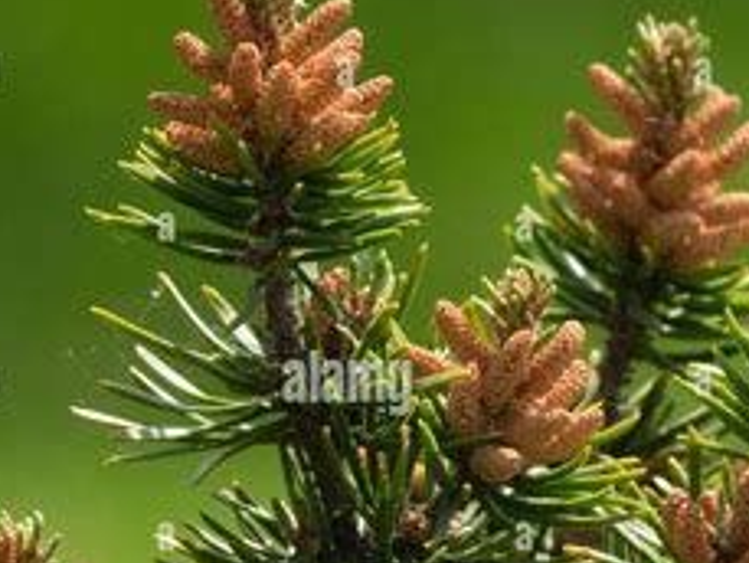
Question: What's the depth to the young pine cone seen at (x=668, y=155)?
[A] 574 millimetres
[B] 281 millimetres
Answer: A

